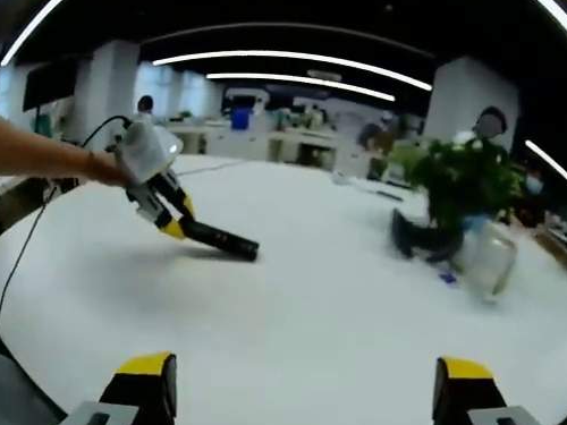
<question>Say whether the jar located at [485, 257] sits closer to the lens than the table located at [314, 325] does.</question>
<answer>no</answer>
<question>What depth does the camera see the plant located at [456, 195] at?</question>
<answer>1.4 feet or so.</answer>
<question>From where this photo was taken, how far away is the point at [303, 58]?</question>
<answer>Looks like 11.7 feet.</answer>
